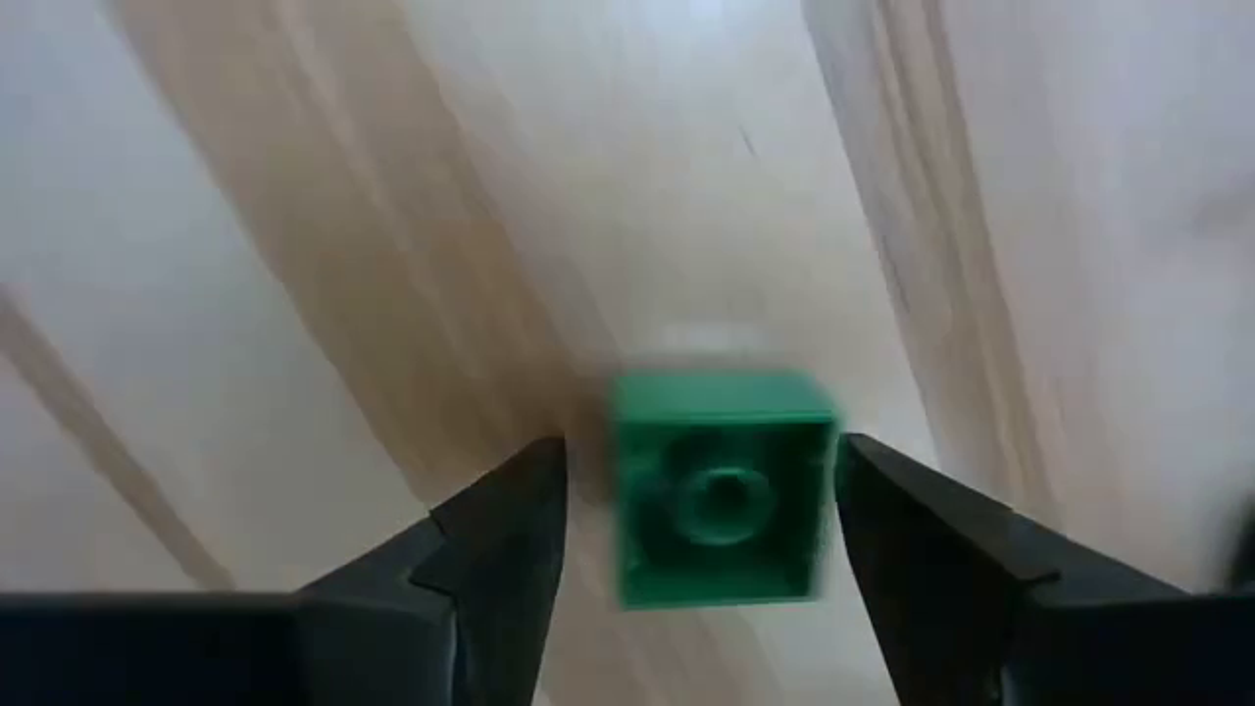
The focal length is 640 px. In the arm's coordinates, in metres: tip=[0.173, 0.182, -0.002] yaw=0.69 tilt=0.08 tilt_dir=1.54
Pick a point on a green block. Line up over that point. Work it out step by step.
Green block: pixel (716, 489)
Spot straight below the gripper: (699, 466)
Offset right in the image ≈ 0.003 m
Offset up in the image ≈ -0.005 m
Image right, in the arm's axes = (cos(yaw), sin(yaw)) = (cos(0.69), sin(0.69)) = (0.771, 0.637)
Image up, in the arm's axes = (-sin(yaw), cos(yaw)) = (-0.637, 0.771)
Move = offset right × image right + offset up × image up = 0.003 × (0.771, 0.637) + (-0.005) × (-0.637, 0.771) = (0.005, -0.002) m
New position = tip + move = (0.173, 0.182) + (0.005, -0.002) = (0.178, 0.180) m
Distance to move = √(0.005² + (-0.002)²) = 0.005 m
Lined up before moving (within 0.02 m)? 0.005 < 0.02, so yes
